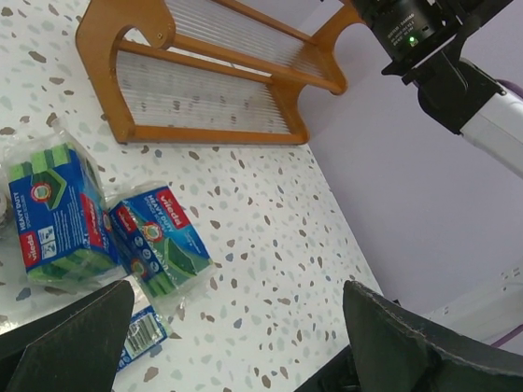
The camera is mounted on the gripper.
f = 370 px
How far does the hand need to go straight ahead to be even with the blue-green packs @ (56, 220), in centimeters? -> 14.2 centimeters
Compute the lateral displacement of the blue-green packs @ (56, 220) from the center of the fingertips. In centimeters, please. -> Left 17.1 centimeters
